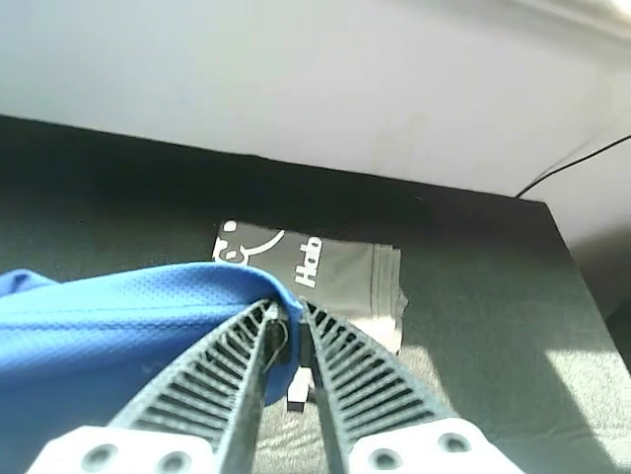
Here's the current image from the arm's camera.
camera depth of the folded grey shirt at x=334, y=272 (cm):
41.6
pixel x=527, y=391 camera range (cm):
43.0
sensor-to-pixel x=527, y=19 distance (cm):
39.8
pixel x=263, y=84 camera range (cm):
43.3
